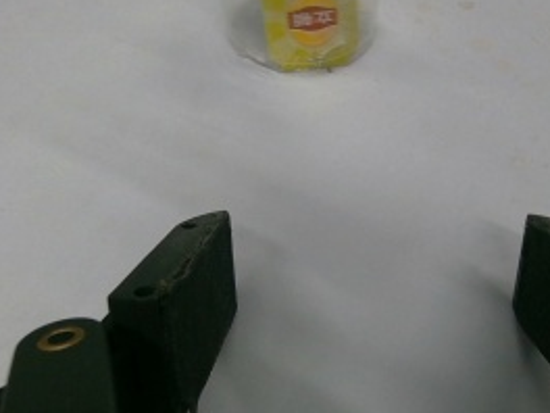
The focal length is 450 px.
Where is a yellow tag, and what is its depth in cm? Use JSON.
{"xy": [311, 5], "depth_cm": 12.9}
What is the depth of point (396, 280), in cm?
10.8
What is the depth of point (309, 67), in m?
0.141
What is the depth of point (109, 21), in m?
0.151
